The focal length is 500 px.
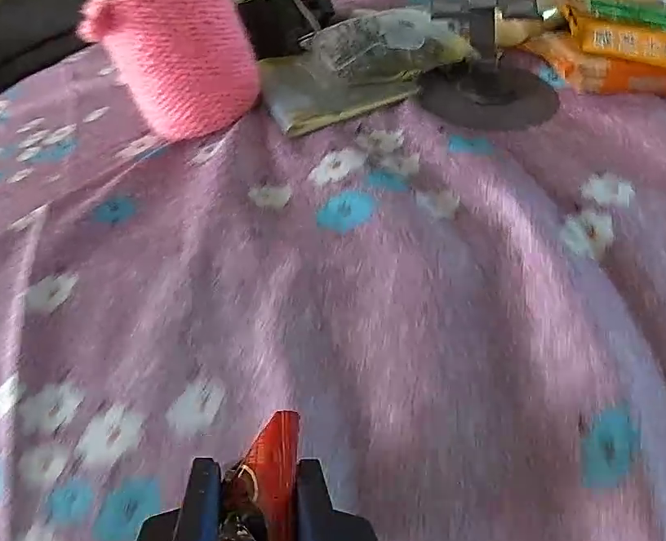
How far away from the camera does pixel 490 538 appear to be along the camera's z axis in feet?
0.395

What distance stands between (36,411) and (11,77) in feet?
4.762

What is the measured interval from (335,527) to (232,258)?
0.140m

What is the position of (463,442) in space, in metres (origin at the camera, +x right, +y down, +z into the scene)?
(0.040, 0.050, 0.141)

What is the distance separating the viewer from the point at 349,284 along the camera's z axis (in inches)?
7.34

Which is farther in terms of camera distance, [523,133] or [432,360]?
[523,133]

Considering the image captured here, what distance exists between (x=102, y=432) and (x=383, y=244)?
129 mm

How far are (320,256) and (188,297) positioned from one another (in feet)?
0.183

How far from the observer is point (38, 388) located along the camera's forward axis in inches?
7.14

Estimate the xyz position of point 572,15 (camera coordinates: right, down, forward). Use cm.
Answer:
(14.6, -15.4, 24.8)

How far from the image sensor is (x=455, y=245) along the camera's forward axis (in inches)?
7.47

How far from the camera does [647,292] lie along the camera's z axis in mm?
161

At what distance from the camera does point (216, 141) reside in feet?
0.930

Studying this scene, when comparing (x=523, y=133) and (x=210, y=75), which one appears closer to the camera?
(x=523, y=133)

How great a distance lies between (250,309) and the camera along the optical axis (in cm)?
18.9

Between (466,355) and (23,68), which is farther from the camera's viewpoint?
(23,68)

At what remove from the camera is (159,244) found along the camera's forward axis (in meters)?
0.226

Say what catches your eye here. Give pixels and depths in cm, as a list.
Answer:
- pink knit-covered bottle (170, 28): 23.8 cm
- small red candy packet (268, 494): 10.5 cm
